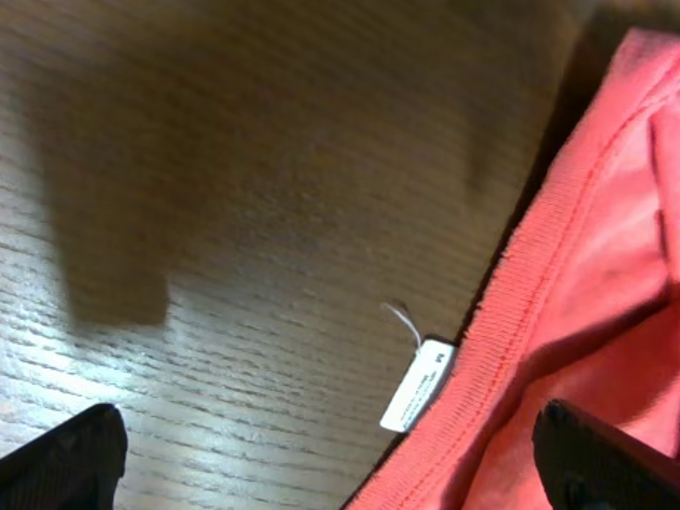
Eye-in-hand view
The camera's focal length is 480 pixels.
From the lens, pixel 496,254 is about 14 centimeters away.
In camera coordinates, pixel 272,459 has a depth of 14 centimeters.
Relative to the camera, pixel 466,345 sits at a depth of 14 centimeters.
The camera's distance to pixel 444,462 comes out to 15 centimeters.
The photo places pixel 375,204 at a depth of 13 centimeters.
